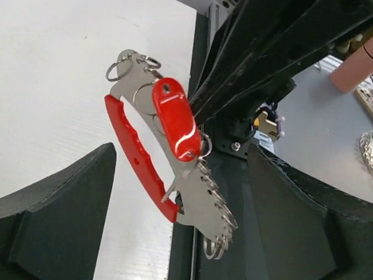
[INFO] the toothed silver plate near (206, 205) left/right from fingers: Right by 1.7cm.
